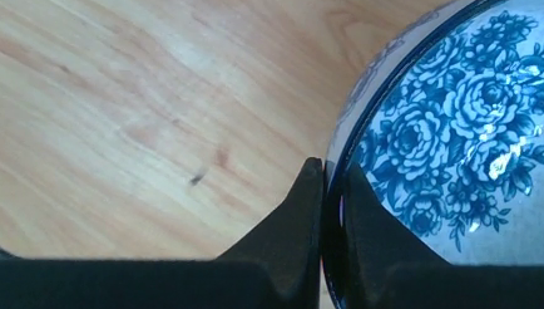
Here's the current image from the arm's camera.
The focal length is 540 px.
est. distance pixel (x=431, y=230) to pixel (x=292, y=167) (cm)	9.0
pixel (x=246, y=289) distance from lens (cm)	3.7
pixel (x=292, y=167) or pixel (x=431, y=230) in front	pixel (x=431, y=230)
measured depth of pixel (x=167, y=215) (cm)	25.6
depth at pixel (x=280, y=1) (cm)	23.1
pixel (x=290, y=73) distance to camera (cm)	23.9
